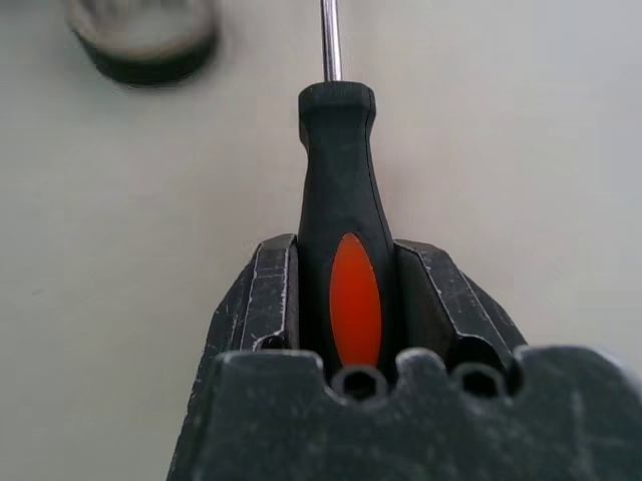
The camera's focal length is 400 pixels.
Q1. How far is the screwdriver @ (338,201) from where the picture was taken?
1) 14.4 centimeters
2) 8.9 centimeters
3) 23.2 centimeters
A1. 2) 8.9 centimeters

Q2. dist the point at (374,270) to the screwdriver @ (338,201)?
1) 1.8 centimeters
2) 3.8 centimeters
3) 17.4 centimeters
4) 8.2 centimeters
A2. 1) 1.8 centimeters

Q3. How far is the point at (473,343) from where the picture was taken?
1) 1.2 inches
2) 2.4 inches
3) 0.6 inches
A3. 2) 2.4 inches

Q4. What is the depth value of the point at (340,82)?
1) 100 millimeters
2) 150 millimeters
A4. 1) 100 millimeters

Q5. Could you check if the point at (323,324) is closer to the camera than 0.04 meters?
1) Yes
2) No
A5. 2) No

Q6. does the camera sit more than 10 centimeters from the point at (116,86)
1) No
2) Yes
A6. 2) Yes

